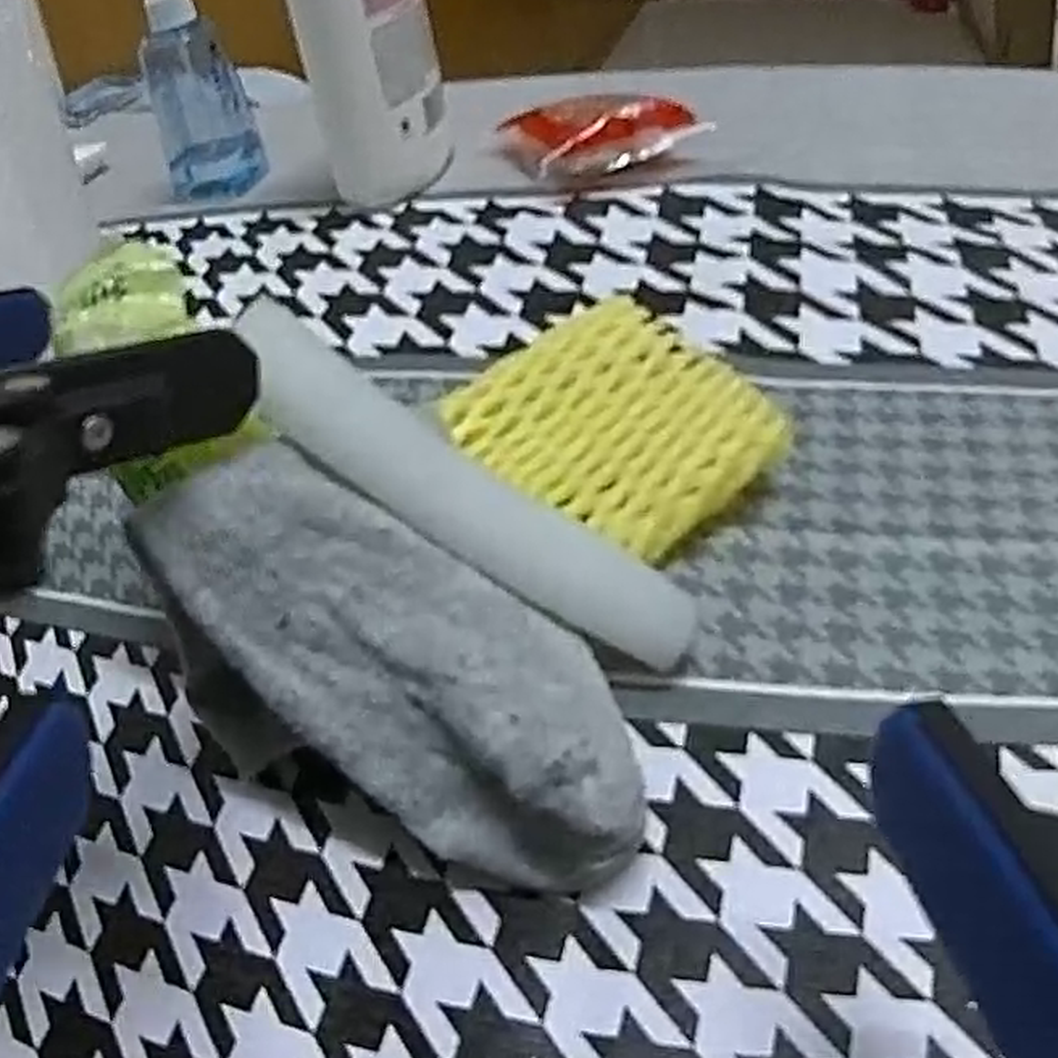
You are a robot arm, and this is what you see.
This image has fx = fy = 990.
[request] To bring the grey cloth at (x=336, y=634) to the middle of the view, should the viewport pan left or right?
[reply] left
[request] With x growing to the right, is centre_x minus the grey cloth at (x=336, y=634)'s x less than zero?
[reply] no
